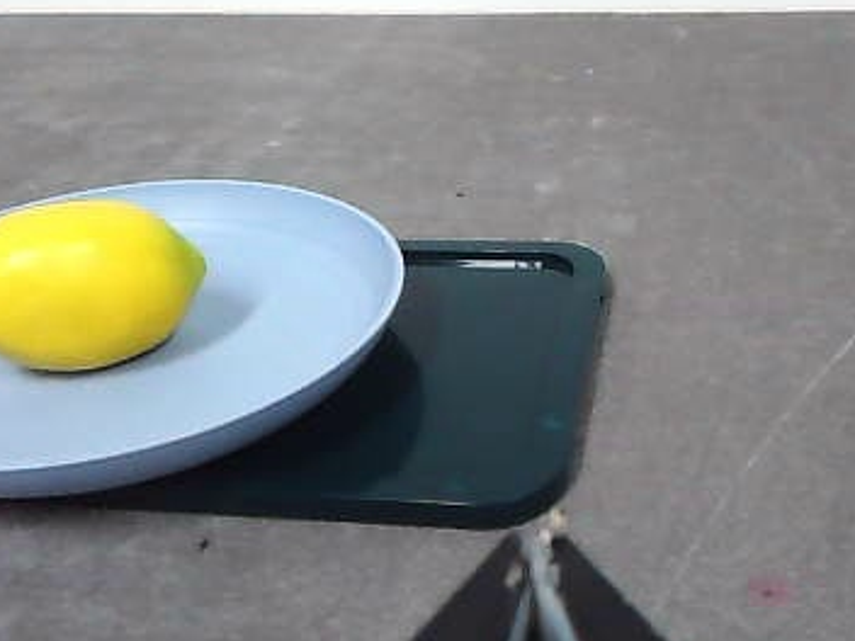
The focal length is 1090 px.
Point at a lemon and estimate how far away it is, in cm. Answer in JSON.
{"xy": [69, 282], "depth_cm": 34.6}
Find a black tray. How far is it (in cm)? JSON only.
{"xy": [457, 421], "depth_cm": 35.2}
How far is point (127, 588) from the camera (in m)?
0.303
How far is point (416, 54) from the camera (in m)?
0.688
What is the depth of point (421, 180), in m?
0.528
